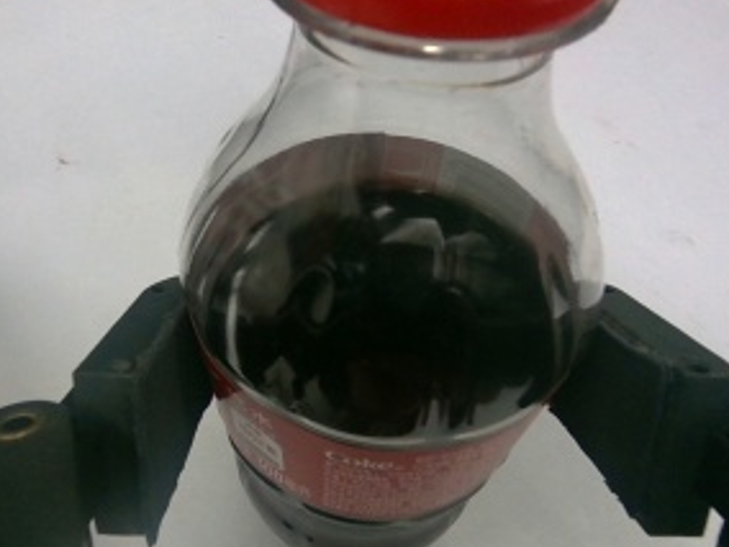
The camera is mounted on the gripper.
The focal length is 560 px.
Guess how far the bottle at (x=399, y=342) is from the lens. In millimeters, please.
68 millimeters

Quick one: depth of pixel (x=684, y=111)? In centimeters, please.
28.9 centimeters

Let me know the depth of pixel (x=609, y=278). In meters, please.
0.230 meters

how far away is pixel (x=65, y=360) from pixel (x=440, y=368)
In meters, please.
0.182 meters

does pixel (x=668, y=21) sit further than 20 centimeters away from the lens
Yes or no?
yes

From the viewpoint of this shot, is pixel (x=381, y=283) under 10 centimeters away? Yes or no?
yes

